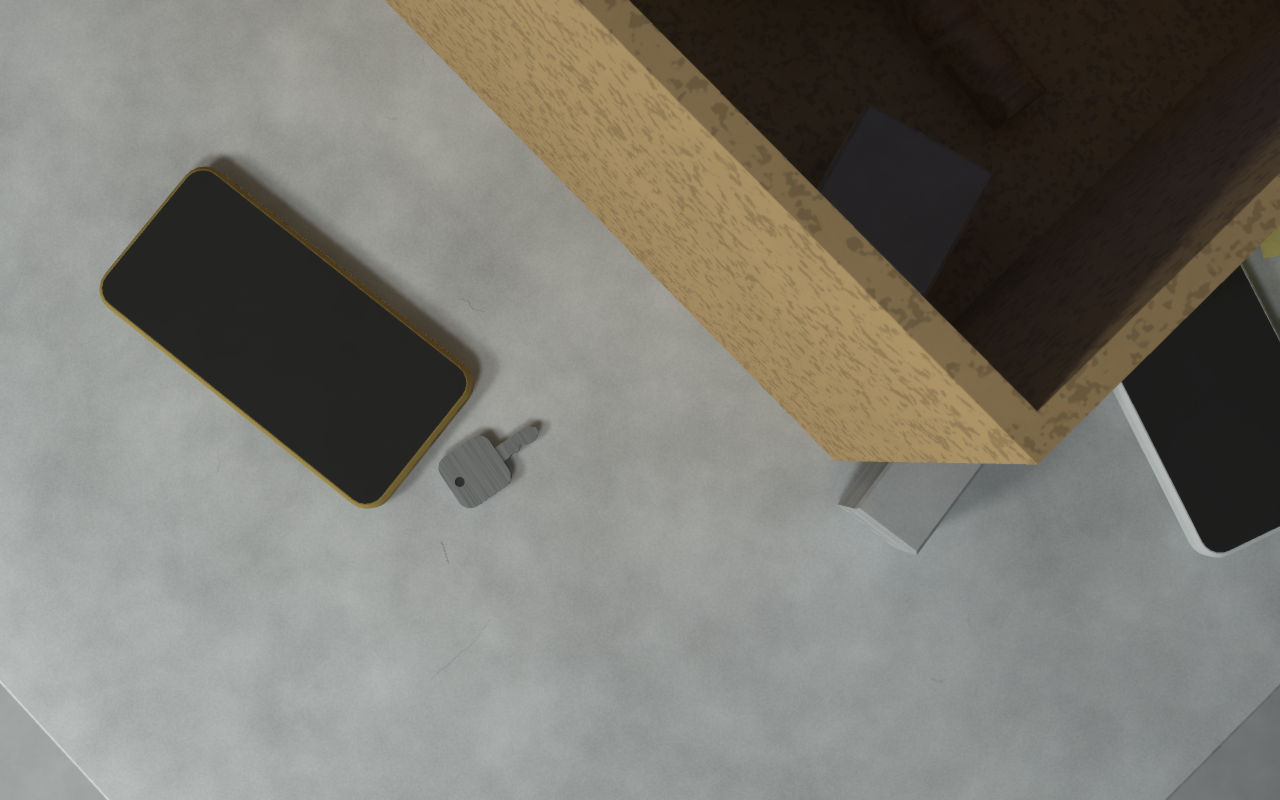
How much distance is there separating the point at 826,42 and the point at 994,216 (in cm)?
10.0

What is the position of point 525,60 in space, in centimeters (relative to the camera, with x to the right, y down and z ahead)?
(-3.3, -9.7, 29.6)

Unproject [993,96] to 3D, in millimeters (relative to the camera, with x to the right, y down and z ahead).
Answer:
(138, -118, 404)

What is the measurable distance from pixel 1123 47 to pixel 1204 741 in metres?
0.28

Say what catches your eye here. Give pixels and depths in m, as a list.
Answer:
- key (482, 466): 0.419 m

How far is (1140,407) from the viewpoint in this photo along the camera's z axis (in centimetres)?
41.3

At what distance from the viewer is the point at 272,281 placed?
1.375 ft

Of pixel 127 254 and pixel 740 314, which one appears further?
pixel 127 254

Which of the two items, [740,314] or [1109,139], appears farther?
[1109,139]

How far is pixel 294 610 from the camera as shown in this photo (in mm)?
420

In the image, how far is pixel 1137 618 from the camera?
41.7 centimetres

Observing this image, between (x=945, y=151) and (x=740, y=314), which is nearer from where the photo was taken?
(x=740, y=314)

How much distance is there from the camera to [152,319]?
0.42 m

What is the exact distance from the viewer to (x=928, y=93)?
0.43 meters

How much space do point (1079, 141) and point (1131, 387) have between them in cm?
10.3

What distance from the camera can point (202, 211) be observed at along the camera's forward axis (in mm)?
421

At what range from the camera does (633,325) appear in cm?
42.5

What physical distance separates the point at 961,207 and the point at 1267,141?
5.42 inches
